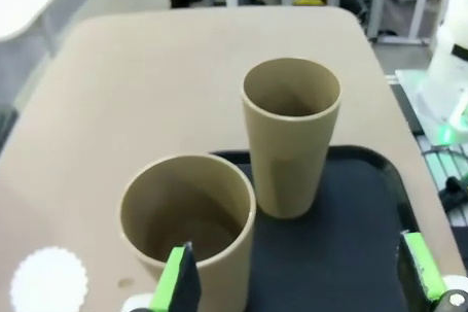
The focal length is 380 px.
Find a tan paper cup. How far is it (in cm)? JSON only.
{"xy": [291, 96], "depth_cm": 35.9}
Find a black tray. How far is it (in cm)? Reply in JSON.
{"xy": [325, 305], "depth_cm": 32.7}
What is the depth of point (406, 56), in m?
2.260
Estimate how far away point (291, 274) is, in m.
0.350
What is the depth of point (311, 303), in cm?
32.8
